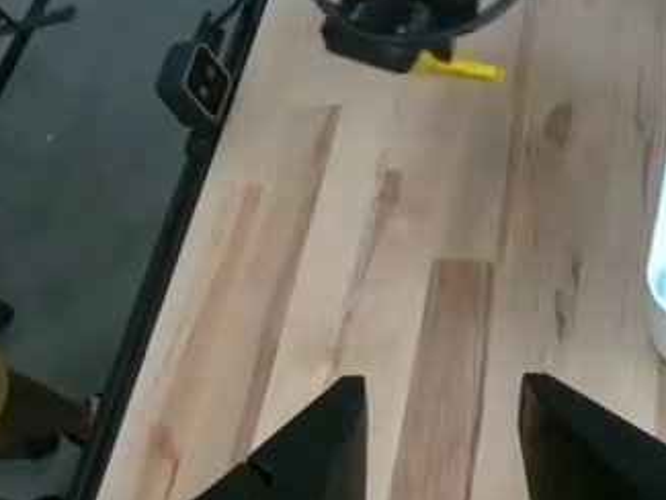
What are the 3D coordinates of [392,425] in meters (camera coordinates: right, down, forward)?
(0.034, 0.098, 0.365)

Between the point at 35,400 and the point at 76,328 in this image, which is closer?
the point at 35,400

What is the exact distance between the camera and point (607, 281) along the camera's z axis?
360 millimetres

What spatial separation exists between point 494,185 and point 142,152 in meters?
1.448

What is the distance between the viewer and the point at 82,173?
1.766 m

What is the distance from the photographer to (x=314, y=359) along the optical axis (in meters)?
0.399

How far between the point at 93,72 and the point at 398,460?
6.015ft

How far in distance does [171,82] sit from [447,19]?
0.205 m

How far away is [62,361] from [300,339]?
1.265 m

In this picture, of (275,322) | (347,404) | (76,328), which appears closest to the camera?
(347,404)

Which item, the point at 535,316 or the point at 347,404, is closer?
the point at 347,404

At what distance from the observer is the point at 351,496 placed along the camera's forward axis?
83 mm

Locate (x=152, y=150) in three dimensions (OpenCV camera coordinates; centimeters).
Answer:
(-44.5, -24.6, 172.0)

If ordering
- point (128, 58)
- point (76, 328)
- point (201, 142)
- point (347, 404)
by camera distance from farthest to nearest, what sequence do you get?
point (128, 58)
point (76, 328)
point (201, 142)
point (347, 404)

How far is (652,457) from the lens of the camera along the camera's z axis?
0.071 meters

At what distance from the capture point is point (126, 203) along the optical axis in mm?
1666

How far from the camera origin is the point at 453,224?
16.15 inches

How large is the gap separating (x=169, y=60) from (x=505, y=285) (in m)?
0.285

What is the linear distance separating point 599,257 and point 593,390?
79mm

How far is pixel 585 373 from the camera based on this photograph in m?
0.341

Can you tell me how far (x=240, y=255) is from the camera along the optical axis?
45.4cm

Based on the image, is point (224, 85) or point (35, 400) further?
point (35, 400)

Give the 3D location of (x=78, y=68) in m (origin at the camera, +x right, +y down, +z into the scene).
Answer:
(-0.711, -0.510, 1.968)
